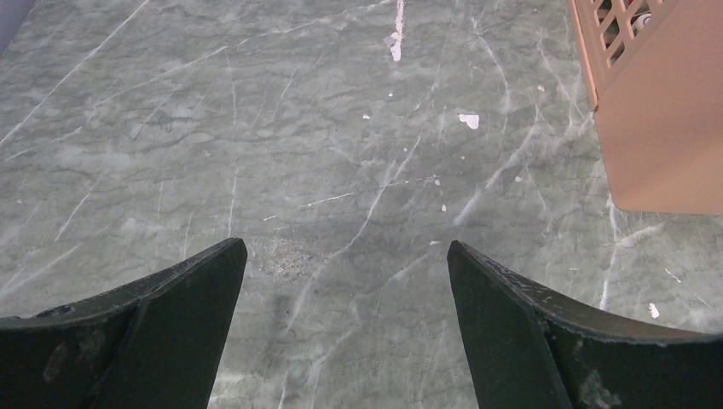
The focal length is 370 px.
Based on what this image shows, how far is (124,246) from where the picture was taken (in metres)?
0.20

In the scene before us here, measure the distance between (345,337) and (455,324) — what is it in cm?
5.3

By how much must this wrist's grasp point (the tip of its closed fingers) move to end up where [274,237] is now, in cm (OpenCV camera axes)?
(-4.0, -0.1, 4.7)

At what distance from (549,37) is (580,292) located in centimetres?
17.5

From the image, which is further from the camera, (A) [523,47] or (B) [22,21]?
(B) [22,21]

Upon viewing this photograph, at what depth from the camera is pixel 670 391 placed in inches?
1.91

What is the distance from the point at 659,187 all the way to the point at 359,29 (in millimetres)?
203

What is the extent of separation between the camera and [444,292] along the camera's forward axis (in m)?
0.18

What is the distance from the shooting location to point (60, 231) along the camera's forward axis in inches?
7.92

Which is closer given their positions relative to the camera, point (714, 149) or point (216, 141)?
point (714, 149)

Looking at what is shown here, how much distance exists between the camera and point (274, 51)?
25.3 cm

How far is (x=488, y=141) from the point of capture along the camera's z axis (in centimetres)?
21.7

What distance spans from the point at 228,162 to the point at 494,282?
6.67 inches

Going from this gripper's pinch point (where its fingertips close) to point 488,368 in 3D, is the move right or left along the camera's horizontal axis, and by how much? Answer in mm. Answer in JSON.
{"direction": "right", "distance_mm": 43}

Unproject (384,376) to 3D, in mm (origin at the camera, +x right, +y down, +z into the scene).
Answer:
(11, 77, 166)

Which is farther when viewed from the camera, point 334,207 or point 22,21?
point 22,21

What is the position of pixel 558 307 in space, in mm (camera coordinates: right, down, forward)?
(45, 23, 83)

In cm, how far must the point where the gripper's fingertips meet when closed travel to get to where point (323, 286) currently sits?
4.4

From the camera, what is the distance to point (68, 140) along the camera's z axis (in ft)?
0.74

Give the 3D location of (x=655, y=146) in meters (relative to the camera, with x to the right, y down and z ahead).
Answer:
(0.138, -0.028, 0.171)

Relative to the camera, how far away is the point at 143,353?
0.273 ft

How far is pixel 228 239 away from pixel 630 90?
0.21 metres

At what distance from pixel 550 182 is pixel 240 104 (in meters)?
0.19

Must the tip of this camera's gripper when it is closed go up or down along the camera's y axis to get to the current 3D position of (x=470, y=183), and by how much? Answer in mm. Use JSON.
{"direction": "up", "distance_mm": 30}

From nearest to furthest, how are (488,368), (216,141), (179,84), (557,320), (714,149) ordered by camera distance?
(557,320) → (488,368) → (714,149) → (216,141) → (179,84)

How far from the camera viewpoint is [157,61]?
0.827 ft

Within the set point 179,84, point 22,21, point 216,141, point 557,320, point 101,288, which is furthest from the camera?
point 22,21
